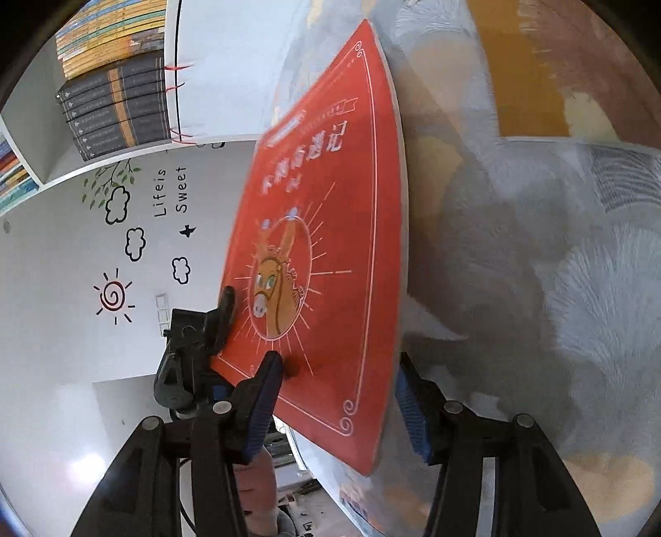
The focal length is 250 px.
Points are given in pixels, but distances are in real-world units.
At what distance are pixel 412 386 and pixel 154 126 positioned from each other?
0.619m

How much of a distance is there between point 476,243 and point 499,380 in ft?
0.208

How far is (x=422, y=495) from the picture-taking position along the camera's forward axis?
140 millimetres

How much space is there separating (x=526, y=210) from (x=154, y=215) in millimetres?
1796

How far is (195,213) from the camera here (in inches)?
56.26

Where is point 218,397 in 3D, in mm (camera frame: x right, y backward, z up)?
(-132, -255, -123)

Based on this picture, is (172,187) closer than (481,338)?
No

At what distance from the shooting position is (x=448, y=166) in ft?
0.328

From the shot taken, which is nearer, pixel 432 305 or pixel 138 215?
pixel 432 305

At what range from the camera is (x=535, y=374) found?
0.076 m

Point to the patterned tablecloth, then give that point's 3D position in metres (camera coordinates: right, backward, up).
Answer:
(537, 256), at (0.076, -0.072, 0.012)

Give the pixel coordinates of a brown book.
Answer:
[117,107]

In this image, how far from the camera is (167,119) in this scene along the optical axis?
1.187 ft

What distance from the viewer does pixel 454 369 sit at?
0.392ft

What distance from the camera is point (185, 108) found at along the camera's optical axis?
1.133 feet

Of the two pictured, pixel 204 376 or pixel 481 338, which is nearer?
pixel 481 338

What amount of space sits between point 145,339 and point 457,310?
1.652 metres

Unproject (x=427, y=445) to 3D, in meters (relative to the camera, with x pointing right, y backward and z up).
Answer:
(0.032, -0.070, -0.052)

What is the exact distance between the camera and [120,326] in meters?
1.157
